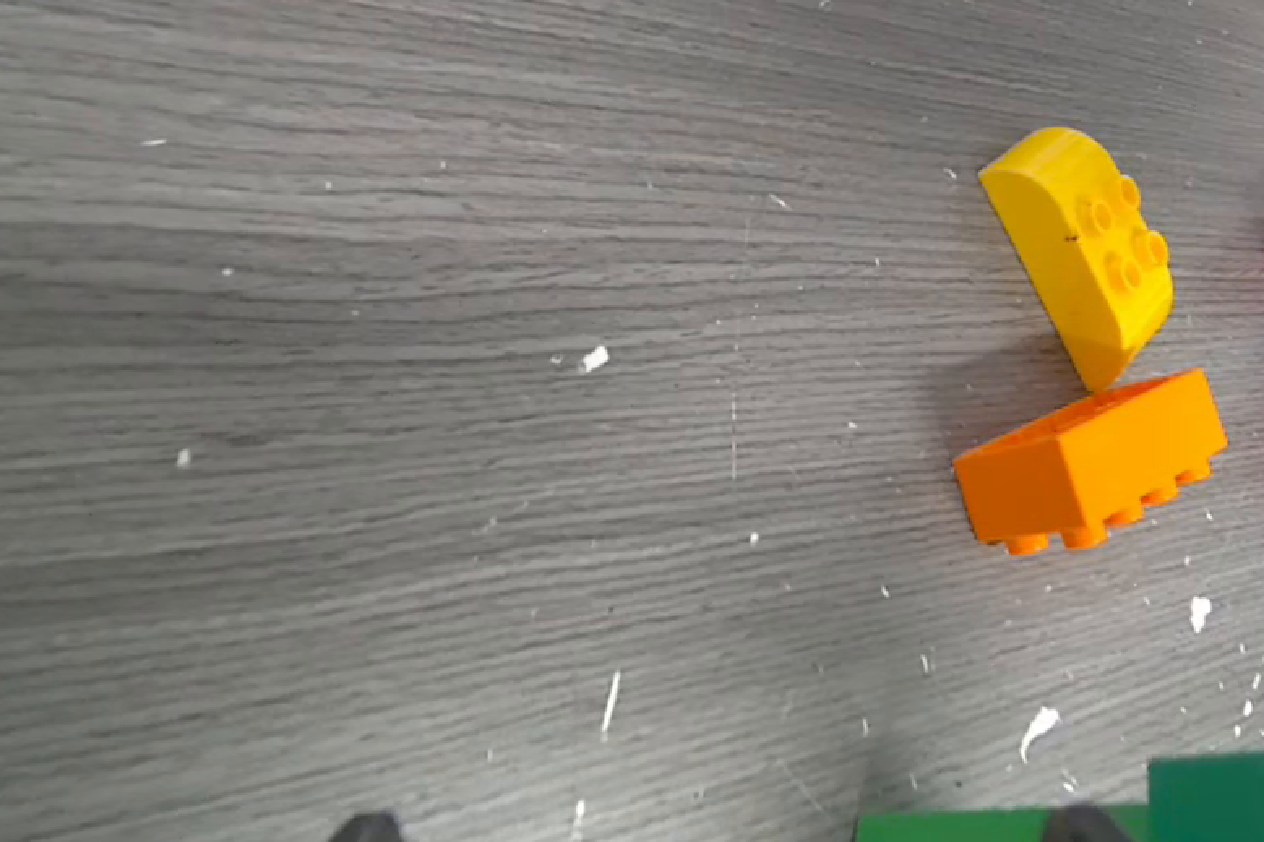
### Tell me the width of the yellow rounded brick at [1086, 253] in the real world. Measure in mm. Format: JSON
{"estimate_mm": 34}

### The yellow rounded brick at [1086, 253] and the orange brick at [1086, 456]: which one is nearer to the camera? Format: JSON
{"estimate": "orange brick"}

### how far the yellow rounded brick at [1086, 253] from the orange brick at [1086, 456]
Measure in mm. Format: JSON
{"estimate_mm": 61}

